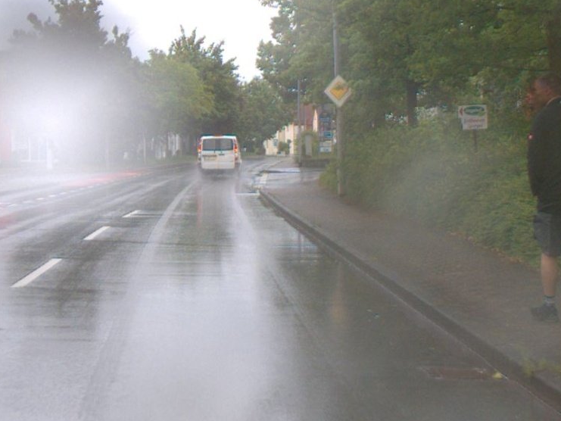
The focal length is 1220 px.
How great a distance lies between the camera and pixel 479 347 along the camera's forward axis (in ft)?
30.7

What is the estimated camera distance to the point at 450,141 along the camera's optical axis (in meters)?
25.5

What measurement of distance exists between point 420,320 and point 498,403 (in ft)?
12.8

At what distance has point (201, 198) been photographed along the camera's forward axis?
175 ft

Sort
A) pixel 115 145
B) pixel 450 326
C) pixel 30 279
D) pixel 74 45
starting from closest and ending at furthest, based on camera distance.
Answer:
1. pixel 450 326
2. pixel 30 279
3. pixel 74 45
4. pixel 115 145

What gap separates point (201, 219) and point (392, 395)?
1809 inches

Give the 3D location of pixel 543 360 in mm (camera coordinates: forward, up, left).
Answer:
(8001, -906, -1664)

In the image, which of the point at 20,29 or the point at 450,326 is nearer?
the point at 450,326

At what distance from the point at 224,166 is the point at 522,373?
149 feet

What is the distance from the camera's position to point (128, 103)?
229 feet

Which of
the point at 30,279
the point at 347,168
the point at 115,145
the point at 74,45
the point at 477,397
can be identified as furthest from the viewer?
the point at 115,145

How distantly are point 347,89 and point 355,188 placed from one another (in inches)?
126

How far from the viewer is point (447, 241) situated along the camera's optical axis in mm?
17400

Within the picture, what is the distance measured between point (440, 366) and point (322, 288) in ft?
74.2

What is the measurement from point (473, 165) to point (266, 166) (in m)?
12.2

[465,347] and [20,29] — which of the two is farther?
[20,29]

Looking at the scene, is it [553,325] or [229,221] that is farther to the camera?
[229,221]

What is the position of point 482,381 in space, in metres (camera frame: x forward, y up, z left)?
(8.33, -1.08, -1.33)

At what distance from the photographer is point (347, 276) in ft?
103

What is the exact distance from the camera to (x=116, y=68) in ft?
225

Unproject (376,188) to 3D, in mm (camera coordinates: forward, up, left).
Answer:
(26328, 459, -2043)

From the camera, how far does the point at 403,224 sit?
20.8m

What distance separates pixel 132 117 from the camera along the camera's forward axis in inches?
2925
